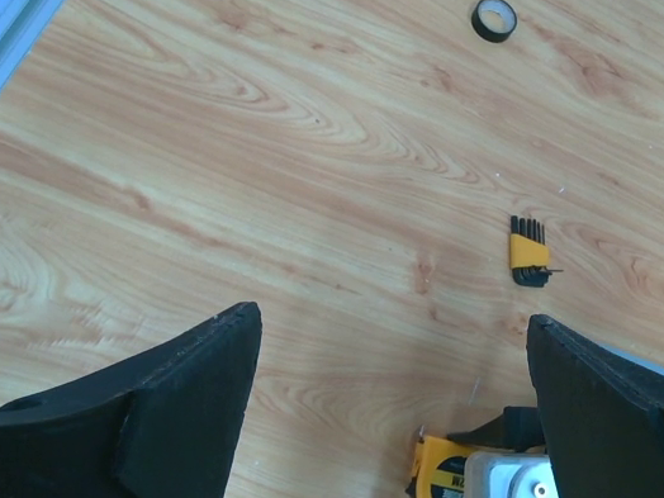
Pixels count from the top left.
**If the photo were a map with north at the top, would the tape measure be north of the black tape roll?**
No.

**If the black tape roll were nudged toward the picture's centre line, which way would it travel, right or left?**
Left.

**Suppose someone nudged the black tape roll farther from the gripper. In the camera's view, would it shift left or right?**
Right.

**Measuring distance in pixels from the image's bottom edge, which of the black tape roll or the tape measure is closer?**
The tape measure.

